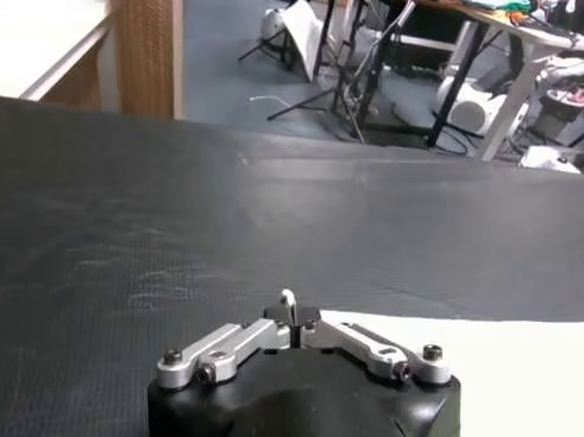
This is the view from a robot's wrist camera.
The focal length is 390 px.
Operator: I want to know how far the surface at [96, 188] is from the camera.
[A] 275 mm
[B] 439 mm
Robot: [A]
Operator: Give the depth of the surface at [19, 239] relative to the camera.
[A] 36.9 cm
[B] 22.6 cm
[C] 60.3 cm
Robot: [B]
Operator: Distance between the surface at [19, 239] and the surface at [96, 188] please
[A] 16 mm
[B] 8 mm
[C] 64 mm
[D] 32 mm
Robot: [C]
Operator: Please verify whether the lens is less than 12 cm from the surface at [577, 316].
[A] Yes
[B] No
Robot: [B]
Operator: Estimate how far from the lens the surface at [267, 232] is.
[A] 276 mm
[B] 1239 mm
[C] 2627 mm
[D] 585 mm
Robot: [A]
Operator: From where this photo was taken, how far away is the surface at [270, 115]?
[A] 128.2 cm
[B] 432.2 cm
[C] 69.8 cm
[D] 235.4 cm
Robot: [D]
